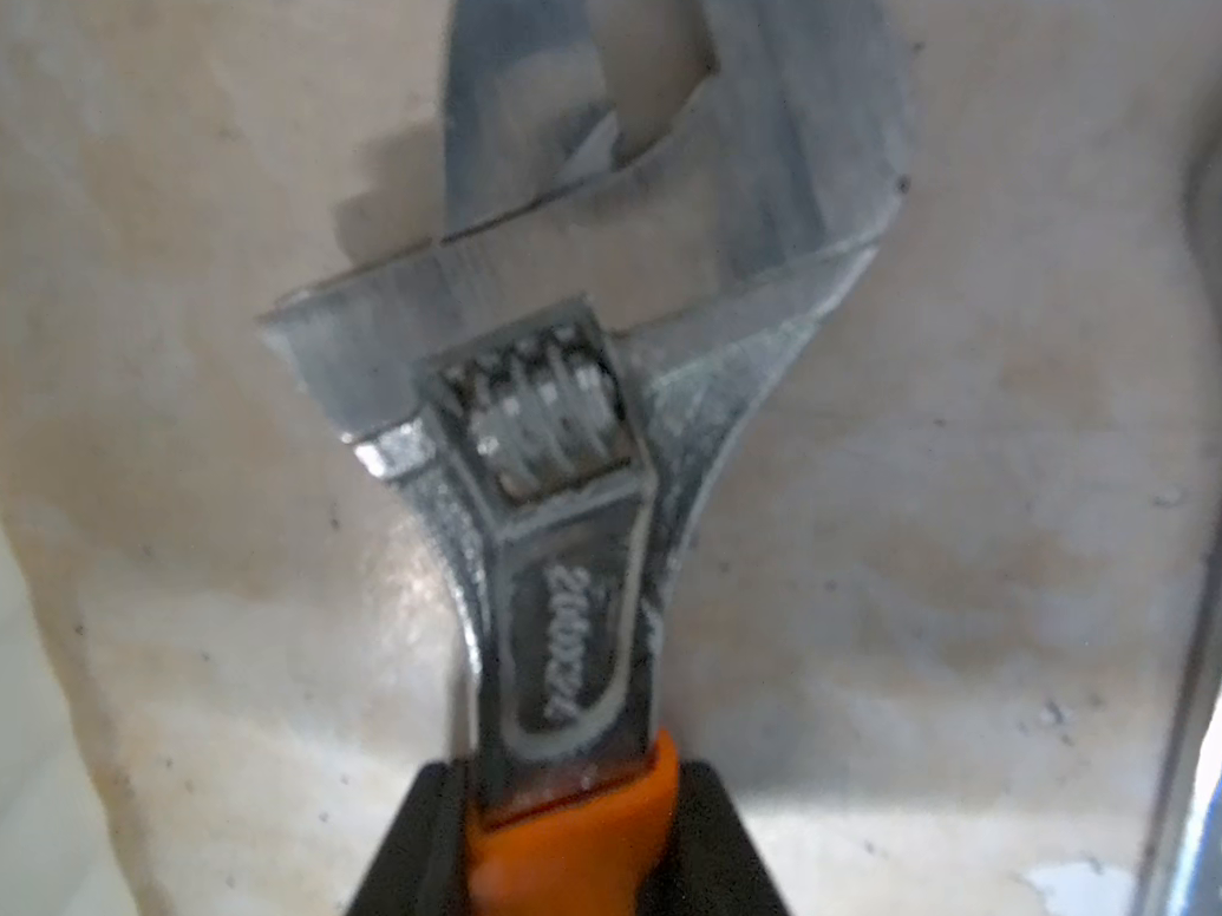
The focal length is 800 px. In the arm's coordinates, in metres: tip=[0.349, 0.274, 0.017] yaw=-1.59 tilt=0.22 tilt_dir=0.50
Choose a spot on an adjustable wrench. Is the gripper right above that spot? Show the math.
Adjustable wrench: at (548, 364)
Going straight down, the gripper lands at: (527, 816)
Offset right in the picture ≈ 0.003 m
Offset up in the picture ≈ 0.055 m
Picture right, in the arm's axes = (cos(yaw), sin(yaw)) = (cos(-1.59), sin(-1.59)) = (-0.019, -1.000)
Picture up, in the arm's axes = (-sin(yaw), cos(yaw)) = (1.000, -0.019)
Move = offset right × picture right + offset up × picture up = 0.003 × (-0.019, -1.000) + 0.055 × (1.000, -0.019) = (0.055, -0.004) m
New position = tip + move = (0.349, 0.274) + (0.055, -0.004) = (0.404, 0.270) m
Length of the move = √(0.055² + (-0.004)²) = 0.055 m
Lined up (within 0.02 m)? 0.055 ≥ 0.02, so no
